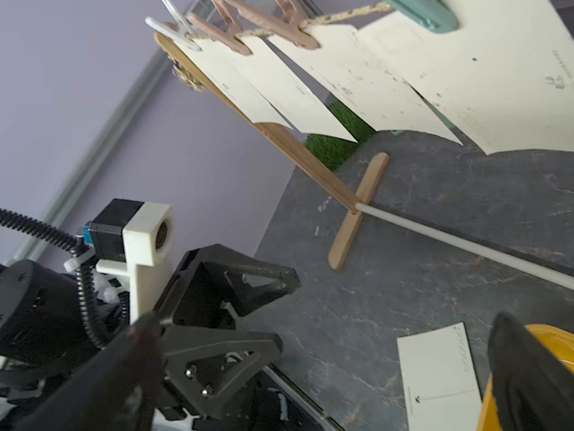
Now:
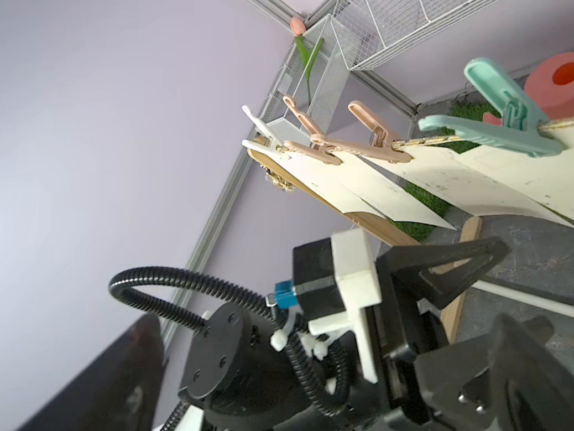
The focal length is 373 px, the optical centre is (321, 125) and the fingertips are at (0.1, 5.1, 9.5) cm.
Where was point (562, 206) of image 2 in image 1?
[450, 109]
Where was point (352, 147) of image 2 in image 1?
[257, 18]
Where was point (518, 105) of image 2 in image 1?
out of view
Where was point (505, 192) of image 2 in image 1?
[403, 95]
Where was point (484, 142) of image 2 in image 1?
out of view
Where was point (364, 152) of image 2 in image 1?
[269, 28]
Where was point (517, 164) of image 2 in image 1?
[413, 49]
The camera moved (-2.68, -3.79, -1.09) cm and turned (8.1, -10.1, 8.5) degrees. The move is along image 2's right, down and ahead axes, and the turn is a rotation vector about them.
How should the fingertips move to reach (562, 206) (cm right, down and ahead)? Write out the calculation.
In image 1: (450, 109)
Lens distortion: small, but non-square pixels can throw off triangulation
Depth by eye ~ 23.6 cm
Right of the camera ~ 15.2 cm
Down from the camera ~ 4.8 cm
Offset = (right, down, depth) - fingertips = (15.2, 4.8, 23.6) - (0.1, 5.1, 9.5) = (15.1, -0.3, 14.1) cm
Between the fingers? no
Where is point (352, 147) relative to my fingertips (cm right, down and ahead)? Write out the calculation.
In image 1: (257, 18)
Lens distortion: small, but non-square pixels can throw off triangulation
Depth by eye ~ 28.6 cm
Right of the camera = (x - centre x) * depth / focal length = (352 - 321) * 28.6 / 373 = 2.4 cm
Down from the camera = (y - centre y) * depth / focal length = (147 - 125) * 28.6 / 373 = 1.7 cm
Offset = (right, down, depth) - fingertips = (2.4, 1.7, 28.6) - (0.1, 5.1, 9.5) = (2.3, -3.4, 19.1) cm
Between the fingers? no
